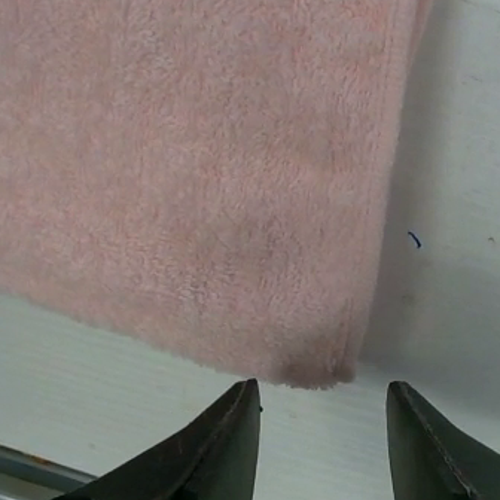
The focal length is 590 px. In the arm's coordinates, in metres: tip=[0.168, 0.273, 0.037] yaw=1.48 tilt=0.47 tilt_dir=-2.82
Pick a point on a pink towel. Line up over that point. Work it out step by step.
Pink towel: at (145, 146)
Spot straight below the gripper: (332, 371)
Gap right in the image ≈ -0.047 m
Gap up in the image ≈ 0.058 m
Image right, in the arm's axes = (cos(yaw), sin(yaw)) = (cos(1.48), sin(1.48)) = (0.091, 0.996)
Image up, in the arm's axes = (-sin(yaw), cos(yaw)) = (-0.996, 0.091)
Move = gap right × image right + gap up × image up = -0.047 × (0.091, 0.996) + 0.058 × (-0.996, 0.091) = (-0.062, -0.042) m
New position = tip + move = (0.168, 0.273) + (-0.062, -0.042) = (0.106, 0.231) m
Length of the move = √((-0.062)² + (-0.042)²) = 0.075 m
Lined up to begin with (within 0.02 m)? 0.075 ≥ 0.02, so no
